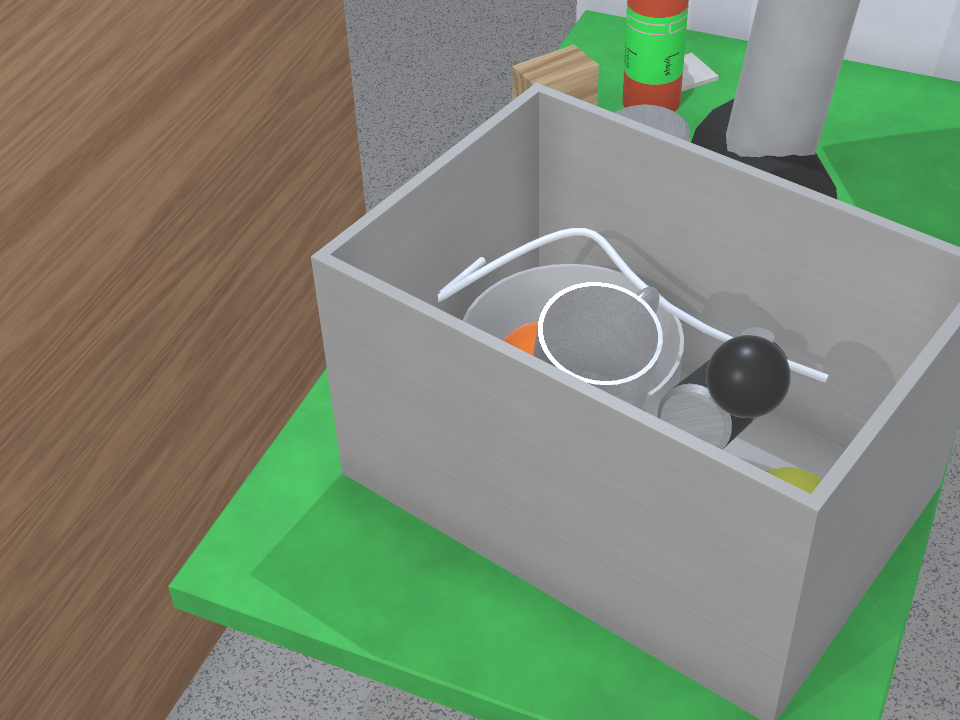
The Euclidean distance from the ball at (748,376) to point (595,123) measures 27 centimeters.
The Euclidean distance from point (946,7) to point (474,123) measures 143 centimeters.
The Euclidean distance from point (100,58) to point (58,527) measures 49 centimeters.
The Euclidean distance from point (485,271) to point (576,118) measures 14 centimeters.
